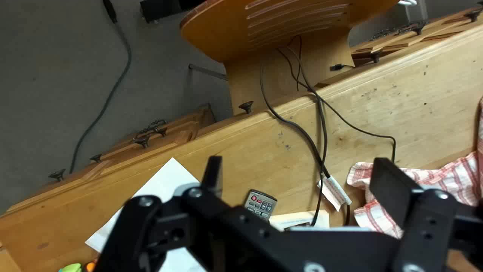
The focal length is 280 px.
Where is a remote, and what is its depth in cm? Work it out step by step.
Location: (260, 202)
Opposite edges: (247, 197), (273, 210)
Span in the image = √((273 − 247)² + (210 − 197)²) = 29 px
Real span ≈ 5.1 cm
Distance = focal length × real span / span in the image = 280 × 5.1 / 29 = 49.2 cm
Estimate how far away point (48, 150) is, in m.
1.166
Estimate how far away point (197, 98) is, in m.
1.153
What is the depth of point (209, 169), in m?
0.139
